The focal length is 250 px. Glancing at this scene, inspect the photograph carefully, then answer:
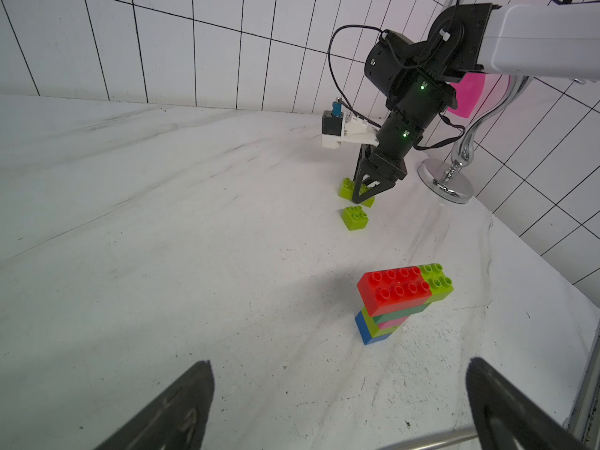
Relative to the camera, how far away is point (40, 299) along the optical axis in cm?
23.5

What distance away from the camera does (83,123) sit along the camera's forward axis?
0.383m

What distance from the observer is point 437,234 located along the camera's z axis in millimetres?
447

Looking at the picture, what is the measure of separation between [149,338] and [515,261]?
2.002 feet

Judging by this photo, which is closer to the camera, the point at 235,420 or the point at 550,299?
the point at 235,420

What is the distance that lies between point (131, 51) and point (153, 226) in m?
0.302

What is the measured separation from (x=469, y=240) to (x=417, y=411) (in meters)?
0.347

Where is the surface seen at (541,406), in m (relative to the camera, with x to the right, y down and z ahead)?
(0.297, 0.211, 0.272)

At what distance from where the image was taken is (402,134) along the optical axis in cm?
35.3

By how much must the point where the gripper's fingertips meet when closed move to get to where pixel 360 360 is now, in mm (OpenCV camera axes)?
(53, 85, 168)

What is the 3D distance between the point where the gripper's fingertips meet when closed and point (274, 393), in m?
0.163

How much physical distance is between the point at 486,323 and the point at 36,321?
495 millimetres

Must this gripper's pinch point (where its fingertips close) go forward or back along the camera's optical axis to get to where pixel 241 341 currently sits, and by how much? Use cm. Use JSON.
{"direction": "forward", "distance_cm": 15.4}

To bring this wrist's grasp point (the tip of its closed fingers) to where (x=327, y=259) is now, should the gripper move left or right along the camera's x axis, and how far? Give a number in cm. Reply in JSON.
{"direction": "right", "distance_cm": 2.6}

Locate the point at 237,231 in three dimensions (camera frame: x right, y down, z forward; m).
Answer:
(-0.075, 0.009, 0.330)

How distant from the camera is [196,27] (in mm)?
446

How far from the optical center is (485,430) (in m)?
0.073

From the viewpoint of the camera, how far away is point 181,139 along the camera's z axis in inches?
16.41

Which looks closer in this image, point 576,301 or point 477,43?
point 477,43

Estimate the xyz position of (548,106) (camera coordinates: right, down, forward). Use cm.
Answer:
(53.4, -24.0, 47.6)

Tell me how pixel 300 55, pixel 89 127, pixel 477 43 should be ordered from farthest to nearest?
pixel 300 55
pixel 89 127
pixel 477 43

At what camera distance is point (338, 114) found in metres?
0.378

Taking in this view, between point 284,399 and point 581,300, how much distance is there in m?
0.615

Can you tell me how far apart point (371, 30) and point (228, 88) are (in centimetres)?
35.2

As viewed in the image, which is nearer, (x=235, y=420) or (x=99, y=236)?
(x=235, y=420)

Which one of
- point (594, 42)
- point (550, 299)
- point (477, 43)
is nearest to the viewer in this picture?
point (594, 42)

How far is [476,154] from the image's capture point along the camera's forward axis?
2.021ft
